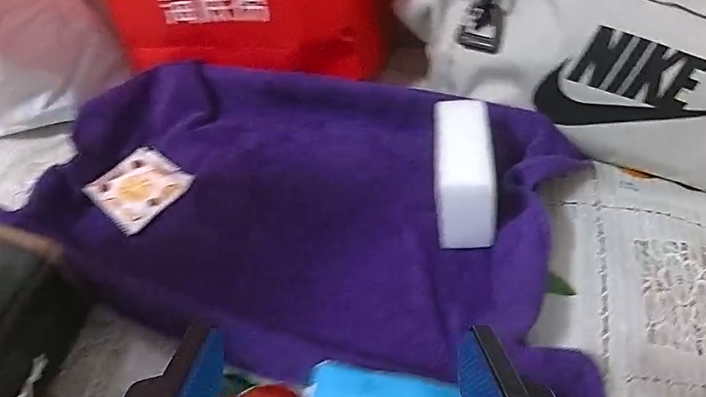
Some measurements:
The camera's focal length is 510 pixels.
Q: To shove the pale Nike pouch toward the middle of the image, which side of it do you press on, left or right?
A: right
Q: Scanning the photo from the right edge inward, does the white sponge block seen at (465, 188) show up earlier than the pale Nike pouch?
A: no
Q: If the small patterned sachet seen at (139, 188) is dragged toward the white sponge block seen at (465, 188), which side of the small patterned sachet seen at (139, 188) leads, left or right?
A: right
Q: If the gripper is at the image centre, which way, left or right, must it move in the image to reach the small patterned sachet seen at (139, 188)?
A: left
